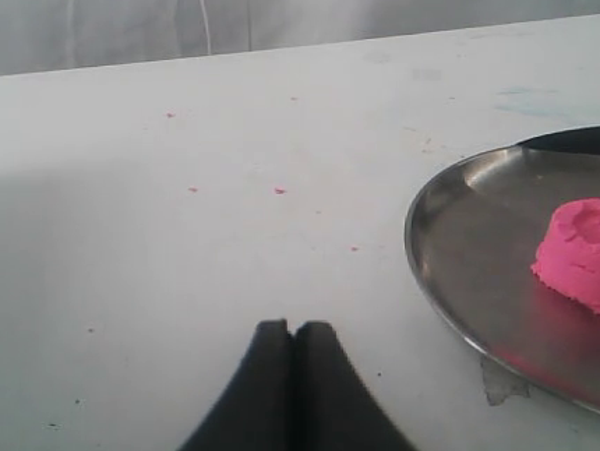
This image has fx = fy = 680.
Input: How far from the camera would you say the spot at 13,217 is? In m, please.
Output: 0.45 m.
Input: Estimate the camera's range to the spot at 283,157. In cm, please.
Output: 52 cm.
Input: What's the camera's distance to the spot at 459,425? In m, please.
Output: 0.31 m.
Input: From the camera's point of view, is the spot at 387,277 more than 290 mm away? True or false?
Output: True.
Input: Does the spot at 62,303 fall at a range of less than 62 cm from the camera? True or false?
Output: True.
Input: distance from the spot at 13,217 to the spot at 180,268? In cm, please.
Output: 13 cm.
